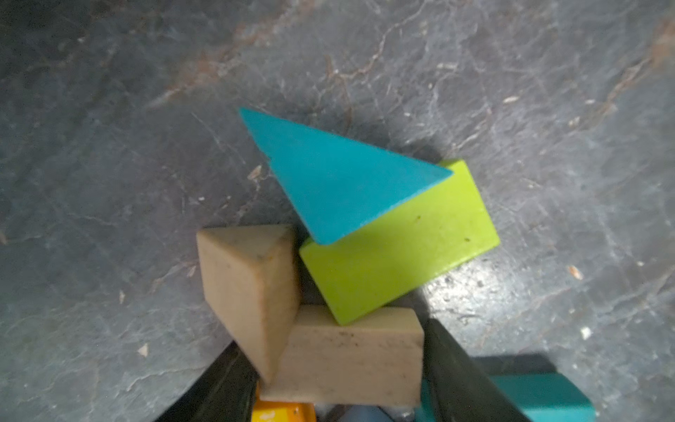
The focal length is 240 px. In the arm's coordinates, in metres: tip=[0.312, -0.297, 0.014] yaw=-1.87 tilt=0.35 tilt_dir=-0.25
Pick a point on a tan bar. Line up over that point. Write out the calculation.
Tan bar: at (350, 362)
Where the gripper would land: (340, 337)
Gap right in the image ≈ 0.003 m
Gap up in the image ≈ 0.000 m
Image right, in the arm's axes = (cos(yaw), sin(yaw)) = (cos(-1.87), sin(-1.87)) = (-0.295, -0.956)
Image up, in the arm's axes = (-sin(yaw), cos(yaw)) = (0.956, -0.295)
Move = gap right × image right + gap up × image up = 0.003 × (-0.295, -0.956) + 0.000 × (0.956, -0.295) = (-0.001, -0.003) m
New position = tip + move = (0.312, -0.297) + (-0.001, -0.003) = (0.311, -0.300) m
Distance to move = √((-0.001)² + (-0.003)²) = 0.003 m
Lined up before moving (within 0.02 m)? 0.003 < 0.02, so yes
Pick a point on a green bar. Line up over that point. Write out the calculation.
Green bar: at (401, 251)
Where the gripper would land: (340, 337)
Gap right in the image ≈ 0.020 m
Gap up in the image ≈ 0.039 m
Image right, in the arm's axes = (cos(yaw), sin(yaw)) = (cos(-1.87), sin(-1.87)) = (-0.295, -0.956)
Image up, in the arm's axes = (-sin(yaw), cos(yaw)) = (0.956, -0.295)
Move = gap right × image right + gap up × image up = 0.020 × (-0.295, -0.956) + 0.039 × (0.956, -0.295) = (0.031, -0.031) m
New position = tip + move = (0.312, -0.297) + (0.031, -0.031) = (0.343, -0.328) m
Distance to move = √(0.031² + (-0.031)²) = 0.044 m
Lined up before moving (within 0.02 m)? 0.044 ≥ 0.02, so no
